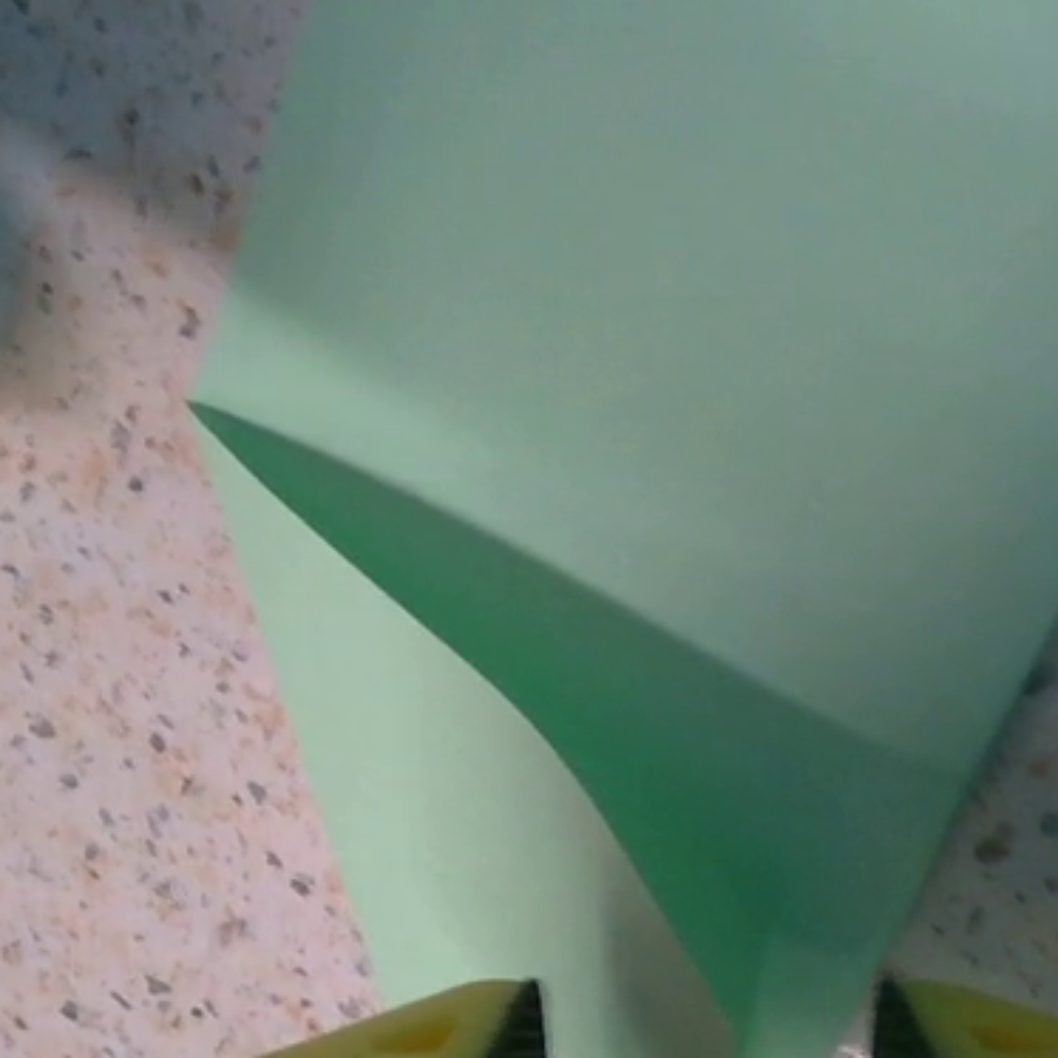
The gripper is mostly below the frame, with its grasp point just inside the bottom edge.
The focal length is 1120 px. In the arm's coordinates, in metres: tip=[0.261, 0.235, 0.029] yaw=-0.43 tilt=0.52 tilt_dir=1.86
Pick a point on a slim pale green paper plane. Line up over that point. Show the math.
Slim pale green paper plane: at (719, 307)
Where the gripper would land: (781, 949)
Error right in the image ≈ -0.005 m
Error up in the image ≈ 0.064 m
Image right, in the arm's axes = (cos(yaw), sin(yaw)) = (cos(-0.43), sin(-0.43)) = (0.909, -0.417)
Image up, in the arm's axes = (-sin(yaw), cos(yaw)) = (0.417, 0.909)
Move = error right × image right + error up × image up = -0.005 × (0.909, -0.417) + 0.064 × (0.417, 0.909) = (0.022, 0.060) m
Goal = tip + move = (0.261, 0.235) + (0.022, 0.060) = (0.283, 0.295) m
Distance to move = √(0.022² + 0.060²) = 0.064 m
Lined up to begin with (within 0.02 m)? 0.064 ≥ 0.02, so no
